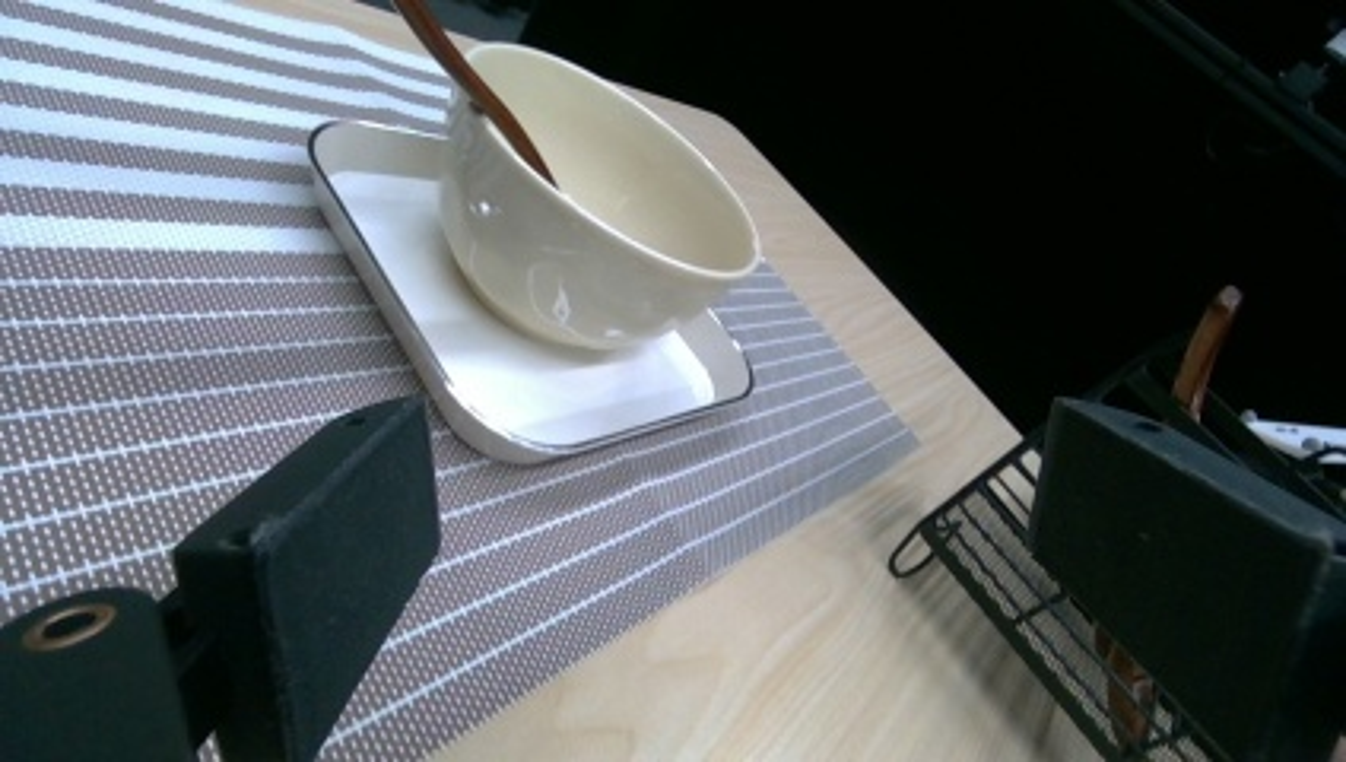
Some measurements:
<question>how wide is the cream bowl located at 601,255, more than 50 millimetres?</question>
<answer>Yes.</answer>
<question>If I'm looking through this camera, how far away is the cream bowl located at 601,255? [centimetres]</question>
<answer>Around 20.2 centimetres.</answer>
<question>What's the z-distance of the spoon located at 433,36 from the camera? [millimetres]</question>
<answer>Around 173 millimetres.</answer>
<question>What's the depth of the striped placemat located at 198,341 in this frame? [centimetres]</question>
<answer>Around 17.7 centimetres.</answer>
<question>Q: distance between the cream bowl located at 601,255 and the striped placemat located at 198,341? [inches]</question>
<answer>Around 4.3 inches.</answer>
